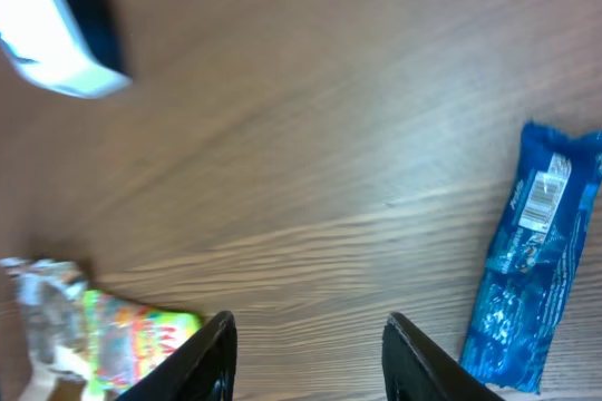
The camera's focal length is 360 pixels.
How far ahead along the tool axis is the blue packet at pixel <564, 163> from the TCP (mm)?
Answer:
137 mm
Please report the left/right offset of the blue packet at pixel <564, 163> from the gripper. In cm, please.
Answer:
right by 15.6 cm
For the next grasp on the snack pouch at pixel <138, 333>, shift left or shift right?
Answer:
left
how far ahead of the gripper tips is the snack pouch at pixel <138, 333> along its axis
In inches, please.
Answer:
9.4 in
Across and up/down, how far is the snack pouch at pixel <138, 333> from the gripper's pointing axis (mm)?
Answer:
left by 197 mm, then down by 242 mm
